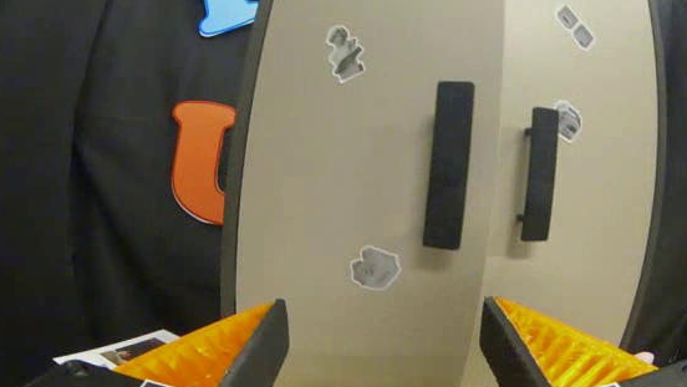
> Is point column 269, row 90 or is point column 676, row 349 the farther one from the camera? Reply in plain English.
Point column 676, row 349 sits farther back.
> Is point column 630, row 188 or is point column 88, row 171 the farther one from the camera? Reply in plain English.
Point column 88, row 171 sits farther back.
> Is point column 194, row 300 or is point column 327, row 80 the farther one from the camera? Reply in plain English.
Point column 194, row 300 sits farther back.
> How far off is point column 393, row 132 from whoever took this picture? (in cm) Reply in plain English.
The camera is 33.3 cm from point column 393, row 132.
